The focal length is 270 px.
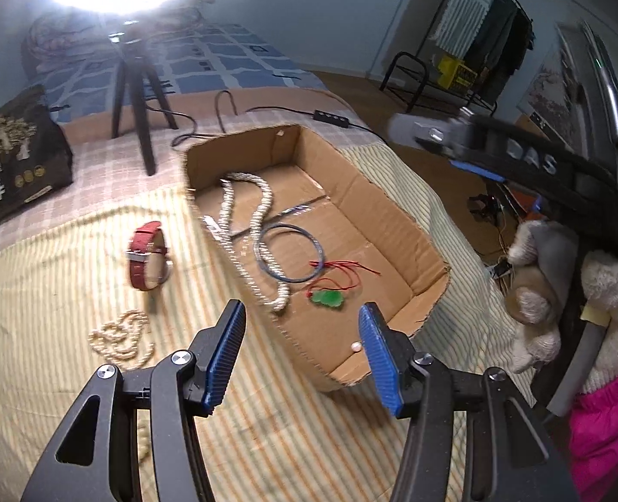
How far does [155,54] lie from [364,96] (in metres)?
1.324

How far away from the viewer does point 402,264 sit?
0.286 metres

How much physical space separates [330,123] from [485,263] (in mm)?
836

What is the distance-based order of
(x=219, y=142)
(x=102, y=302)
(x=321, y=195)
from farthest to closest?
(x=321, y=195)
(x=219, y=142)
(x=102, y=302)

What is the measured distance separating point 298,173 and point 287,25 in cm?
154.7

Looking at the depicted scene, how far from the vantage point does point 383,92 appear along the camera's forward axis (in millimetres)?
1684

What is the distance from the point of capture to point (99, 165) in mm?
266

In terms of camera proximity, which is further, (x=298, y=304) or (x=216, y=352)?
(x=298, y=304)

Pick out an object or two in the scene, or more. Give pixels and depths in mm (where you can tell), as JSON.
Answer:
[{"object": "green pendant", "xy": [327, 298], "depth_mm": 245}, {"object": "box", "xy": [394, 222], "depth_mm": 276}, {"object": "bangle", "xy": [289, 252]}]

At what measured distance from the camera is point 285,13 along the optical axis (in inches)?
43.78

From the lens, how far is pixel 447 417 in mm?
53

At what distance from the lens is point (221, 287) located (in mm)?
232

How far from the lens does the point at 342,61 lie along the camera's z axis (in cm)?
160.0

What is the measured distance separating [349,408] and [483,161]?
213mm

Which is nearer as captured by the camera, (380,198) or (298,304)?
(298,304)

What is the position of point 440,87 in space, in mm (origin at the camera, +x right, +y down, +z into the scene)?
(1033, -1239, 1574)

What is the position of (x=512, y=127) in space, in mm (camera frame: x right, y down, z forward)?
(82, -48, 73)

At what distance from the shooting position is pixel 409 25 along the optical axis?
1415mm
